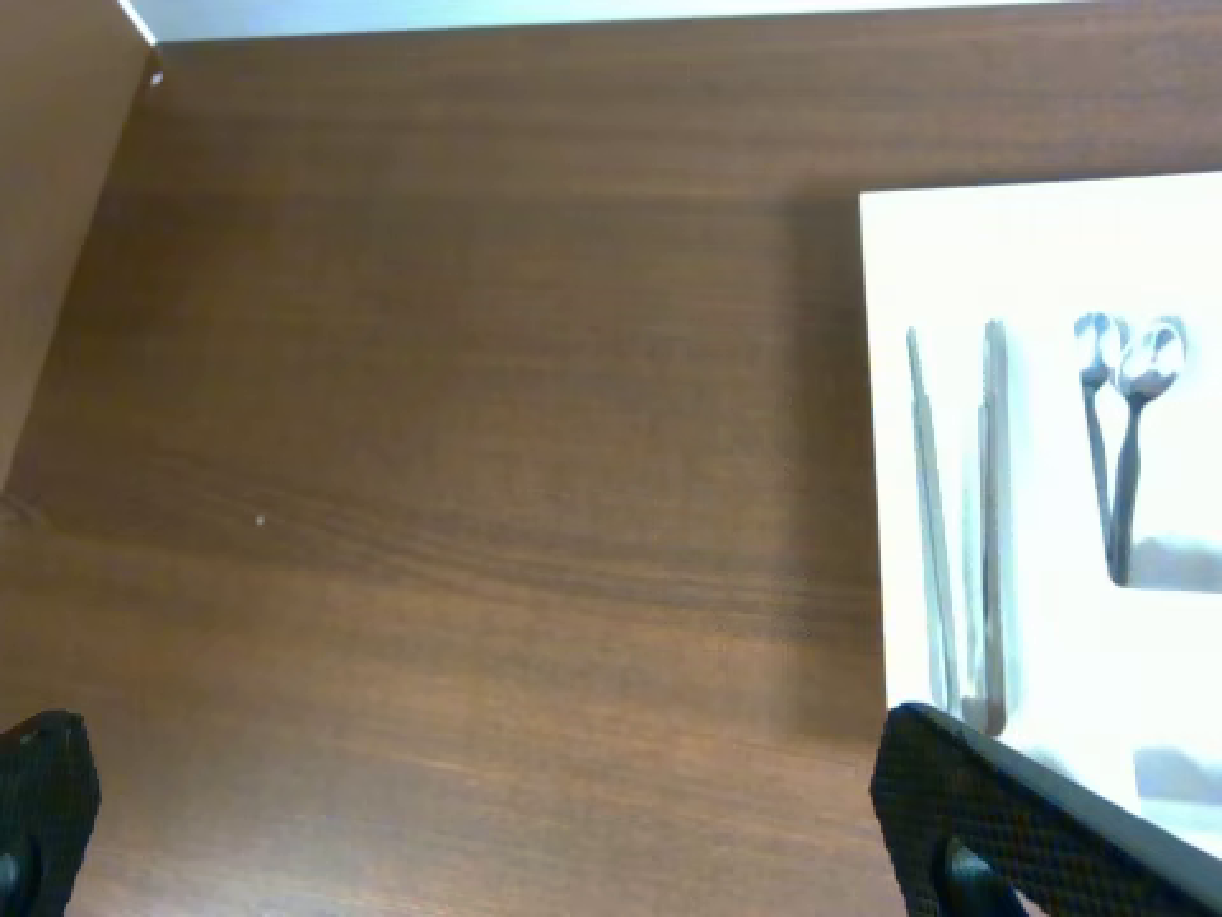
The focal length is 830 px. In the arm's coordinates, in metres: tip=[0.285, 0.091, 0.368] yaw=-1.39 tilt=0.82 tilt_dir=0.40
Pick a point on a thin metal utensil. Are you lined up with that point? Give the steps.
Thin metal utensil: at (933, 536)
Spot straight below the gripper: (647, 751)
Error right in the picture ≈ 0.156 m
Error up in the picture ≈ 0.111 m
Picture right, in the arm's axes = (cos(yaw), sin(yaw)) = (cos(-1.39), sin(-1.39)) = (0.180, -0.984)
Picture up, in the arm's axes = (-sin(yaw), cos(yaw)) = (0.984, 0.180)
Move = error right * picture right + error up * picture up = 0.156 * (0.180, -0.984) + 0.111 * (0.984, 0.180) = (0.137, -0.134) m
Goal = tip + move = (0.285, 0.091) + (0.137, -0.134) = (0.422, -0.043) m
Distance to move = sqrt(0.137^2 + (-0.134)^2) = 0.192 m
Lined up (within 0.02 m)? 0.192 >= 0.02, so no
